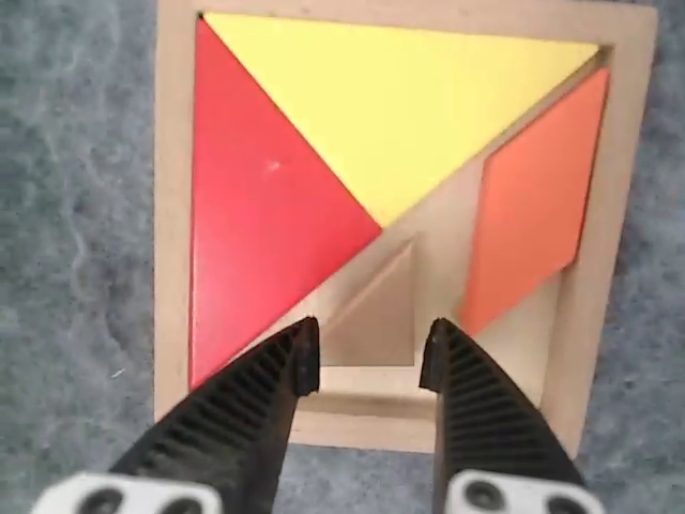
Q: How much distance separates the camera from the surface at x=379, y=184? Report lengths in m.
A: 0.124 m or so.
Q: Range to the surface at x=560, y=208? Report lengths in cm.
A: Roughly 12.4 cm.
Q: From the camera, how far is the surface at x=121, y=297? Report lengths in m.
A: 0.139 m or so.
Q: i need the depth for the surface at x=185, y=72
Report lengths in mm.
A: It's about 120 mm away.
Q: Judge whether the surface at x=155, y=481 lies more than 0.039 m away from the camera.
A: Yes.
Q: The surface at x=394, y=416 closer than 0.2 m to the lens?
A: Yes.
